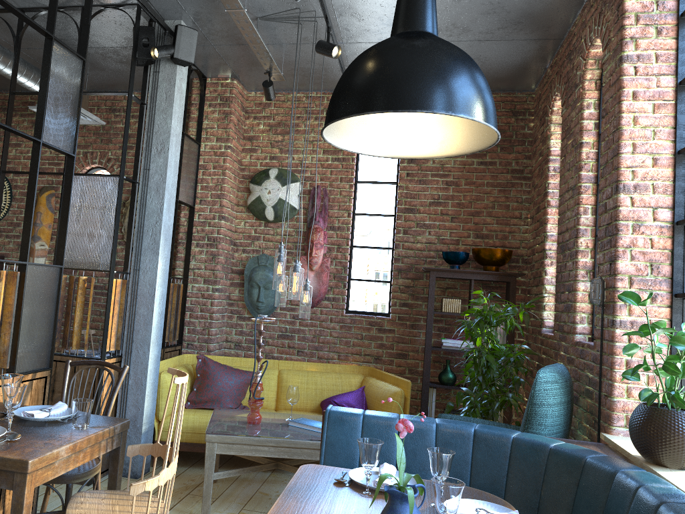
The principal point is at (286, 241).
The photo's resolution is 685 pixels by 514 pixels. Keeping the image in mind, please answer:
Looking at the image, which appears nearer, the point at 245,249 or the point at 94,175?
the point at 94,175

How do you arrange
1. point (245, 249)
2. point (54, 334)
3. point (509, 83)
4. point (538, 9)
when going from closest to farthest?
1. point (54, 334)
2. point (538, 9)
3. point (509, 83)
4. point (245, 249)

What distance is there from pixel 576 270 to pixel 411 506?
7.93ft

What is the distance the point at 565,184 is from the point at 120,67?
3.93 metres

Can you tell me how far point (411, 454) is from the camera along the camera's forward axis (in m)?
2.72

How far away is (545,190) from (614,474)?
2795mm

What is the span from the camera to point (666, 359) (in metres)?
2.37

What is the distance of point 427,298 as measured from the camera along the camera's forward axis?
5.28 meters

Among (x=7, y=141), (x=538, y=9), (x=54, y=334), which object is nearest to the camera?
(x=54, y=334)

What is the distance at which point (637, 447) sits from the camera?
2311 millimetres

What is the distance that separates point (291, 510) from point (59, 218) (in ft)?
9.60

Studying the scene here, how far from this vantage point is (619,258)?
2.85 m

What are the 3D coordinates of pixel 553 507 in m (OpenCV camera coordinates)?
(1.07, 1.07, 2.36)

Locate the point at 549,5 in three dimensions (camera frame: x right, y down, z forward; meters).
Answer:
(1.68, -1.51, 3.77)

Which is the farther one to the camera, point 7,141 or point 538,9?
point 7,141

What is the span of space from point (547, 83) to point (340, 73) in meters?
1.69

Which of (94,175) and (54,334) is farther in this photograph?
(94,175)

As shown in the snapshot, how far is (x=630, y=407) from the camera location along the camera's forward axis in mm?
2773

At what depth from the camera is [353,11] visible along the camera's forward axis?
13.3ft

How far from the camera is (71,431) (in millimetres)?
2469

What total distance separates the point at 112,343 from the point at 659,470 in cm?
326

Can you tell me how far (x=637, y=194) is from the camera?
2.86 metres

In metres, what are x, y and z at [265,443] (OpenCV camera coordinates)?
(-0.12, 1.20, 3.51)
